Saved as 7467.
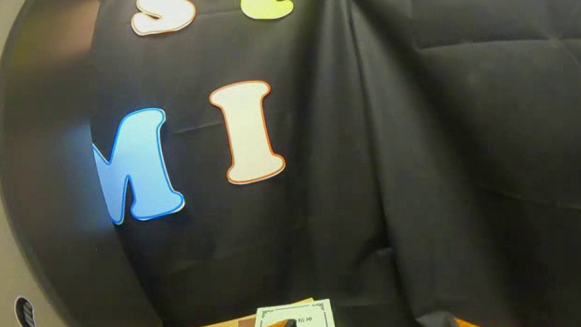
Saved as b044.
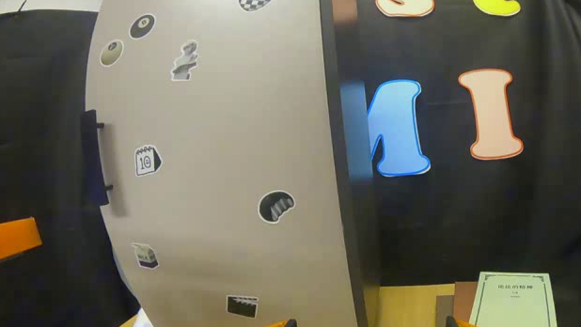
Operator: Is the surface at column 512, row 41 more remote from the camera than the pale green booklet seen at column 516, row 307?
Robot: yes
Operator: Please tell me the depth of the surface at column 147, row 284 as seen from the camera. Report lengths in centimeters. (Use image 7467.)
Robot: 69.1 cm
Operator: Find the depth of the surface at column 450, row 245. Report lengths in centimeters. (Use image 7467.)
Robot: 58.5 cm
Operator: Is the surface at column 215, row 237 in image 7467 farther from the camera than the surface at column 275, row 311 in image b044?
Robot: yes
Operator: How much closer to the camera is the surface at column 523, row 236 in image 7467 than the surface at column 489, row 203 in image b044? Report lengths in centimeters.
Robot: 26.3 cm
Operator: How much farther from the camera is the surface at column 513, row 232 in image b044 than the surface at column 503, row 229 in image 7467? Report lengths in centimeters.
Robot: 18.9 cm
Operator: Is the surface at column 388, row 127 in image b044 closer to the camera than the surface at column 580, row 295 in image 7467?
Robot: no
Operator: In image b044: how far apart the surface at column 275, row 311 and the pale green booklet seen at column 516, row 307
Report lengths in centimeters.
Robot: 43.7 cm
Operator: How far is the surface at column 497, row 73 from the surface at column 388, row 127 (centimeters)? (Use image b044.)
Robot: 38.5 cm
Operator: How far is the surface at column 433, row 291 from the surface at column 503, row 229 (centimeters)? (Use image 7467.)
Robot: 26.7 cm
